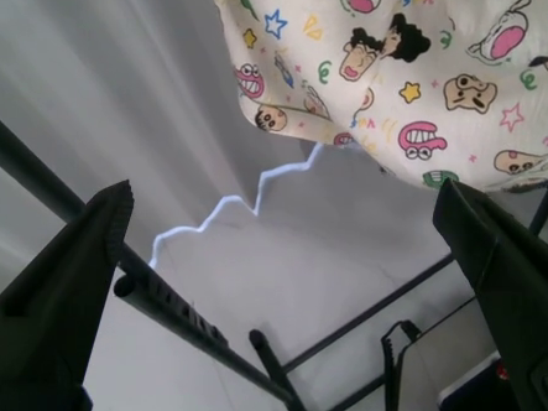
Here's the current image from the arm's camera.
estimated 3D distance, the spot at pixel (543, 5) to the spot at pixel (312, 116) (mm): 237
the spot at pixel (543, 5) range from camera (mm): 303
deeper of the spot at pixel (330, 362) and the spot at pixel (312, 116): spot at pixel (330, 362)
